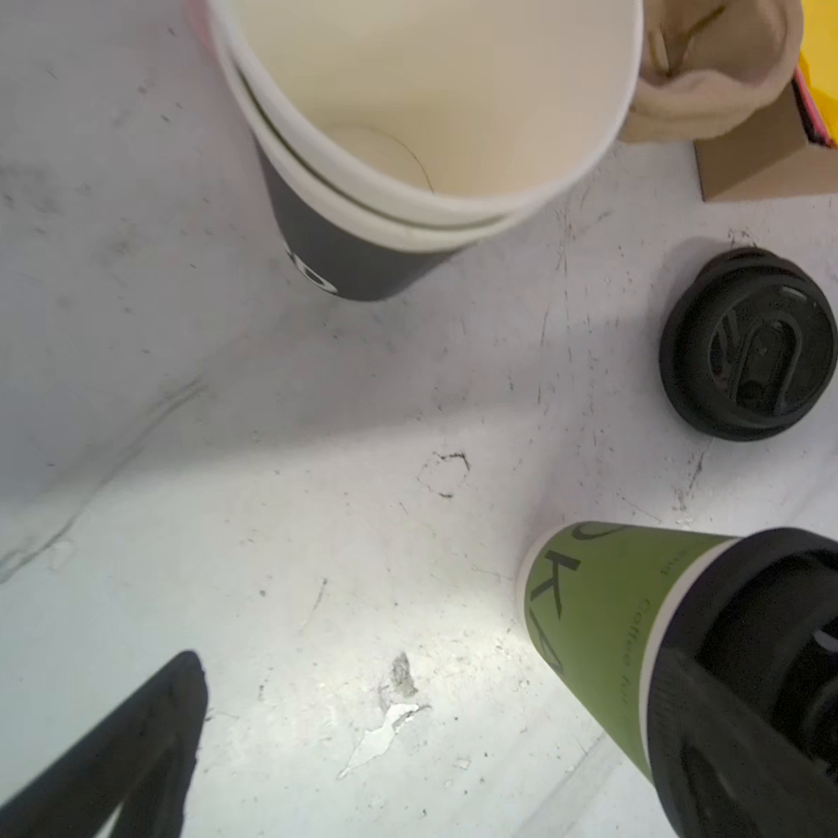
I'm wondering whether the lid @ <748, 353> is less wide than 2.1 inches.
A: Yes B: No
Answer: B
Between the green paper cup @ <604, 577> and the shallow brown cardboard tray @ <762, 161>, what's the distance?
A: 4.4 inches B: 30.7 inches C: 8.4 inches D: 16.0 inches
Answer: C
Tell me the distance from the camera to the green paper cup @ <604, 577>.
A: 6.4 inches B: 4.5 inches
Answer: A
